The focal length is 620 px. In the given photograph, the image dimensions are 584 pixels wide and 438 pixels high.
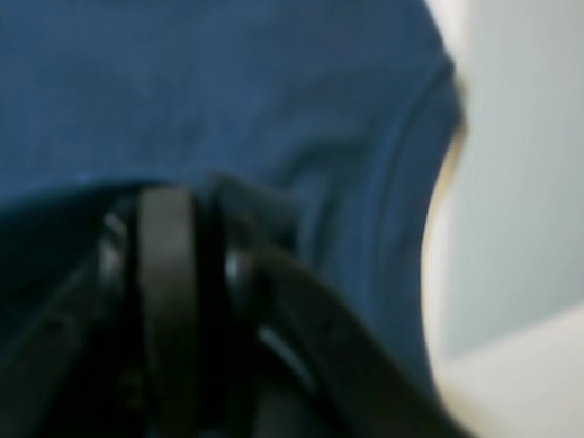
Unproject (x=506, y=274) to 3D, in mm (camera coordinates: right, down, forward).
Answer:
(86, 24, 267)

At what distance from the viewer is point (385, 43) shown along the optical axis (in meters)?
0.279

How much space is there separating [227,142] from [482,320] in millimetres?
125

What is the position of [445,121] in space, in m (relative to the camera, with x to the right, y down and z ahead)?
(0.062, -0.040, 0.277)

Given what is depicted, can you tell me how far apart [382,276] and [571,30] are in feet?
0.492

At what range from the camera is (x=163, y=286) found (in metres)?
0.091

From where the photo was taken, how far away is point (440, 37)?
287 mm

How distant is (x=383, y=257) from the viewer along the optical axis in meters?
0.254

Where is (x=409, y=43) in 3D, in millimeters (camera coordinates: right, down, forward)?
(48, -74, 282)

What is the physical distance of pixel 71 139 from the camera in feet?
0.762

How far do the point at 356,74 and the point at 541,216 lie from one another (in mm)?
98

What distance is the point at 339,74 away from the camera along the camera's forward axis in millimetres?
269

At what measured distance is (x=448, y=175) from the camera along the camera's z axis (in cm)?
27.2

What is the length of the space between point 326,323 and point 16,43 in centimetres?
20.8

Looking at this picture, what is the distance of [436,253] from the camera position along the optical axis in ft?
0.856

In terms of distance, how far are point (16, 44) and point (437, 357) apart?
20.6cm

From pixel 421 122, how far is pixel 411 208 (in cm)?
3.8

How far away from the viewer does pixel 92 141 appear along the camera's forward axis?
234 mm
